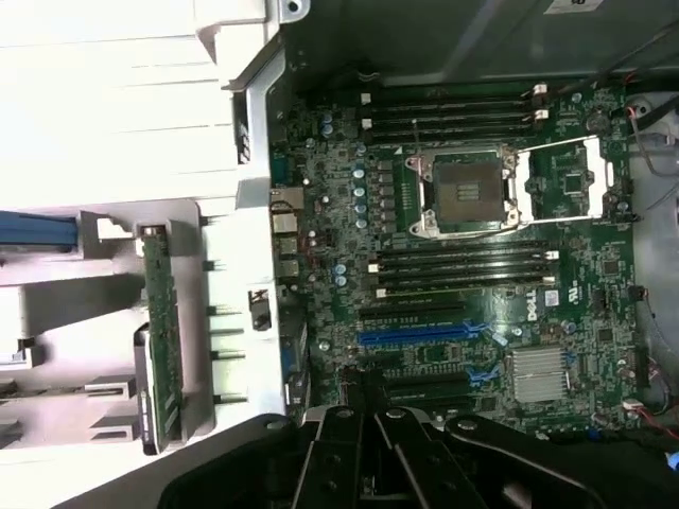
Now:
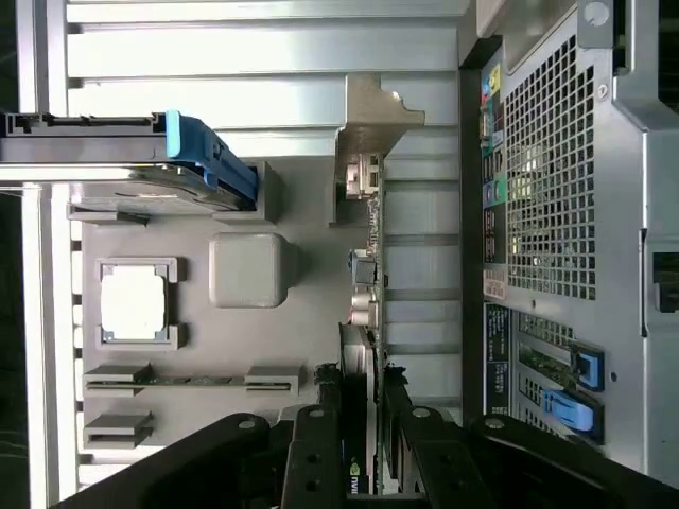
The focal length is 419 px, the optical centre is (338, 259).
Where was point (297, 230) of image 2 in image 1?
[131, 262]
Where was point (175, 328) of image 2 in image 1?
[29, 350]
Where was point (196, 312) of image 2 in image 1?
[51, 335]
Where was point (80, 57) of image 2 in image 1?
out of view
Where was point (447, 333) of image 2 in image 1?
hidden
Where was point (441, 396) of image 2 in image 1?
hidden
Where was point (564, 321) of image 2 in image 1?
hidden
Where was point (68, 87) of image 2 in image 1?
out of view
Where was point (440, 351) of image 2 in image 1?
hidden
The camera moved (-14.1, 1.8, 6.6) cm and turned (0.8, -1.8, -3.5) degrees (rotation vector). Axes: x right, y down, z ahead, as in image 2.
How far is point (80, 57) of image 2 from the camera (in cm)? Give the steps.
In image 1: out of view, so can't triangulate
Depth: about 30.5 cm
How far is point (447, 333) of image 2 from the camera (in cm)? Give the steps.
In image 1: hidden, so can't triangulate
Depth: about 30.1 cm
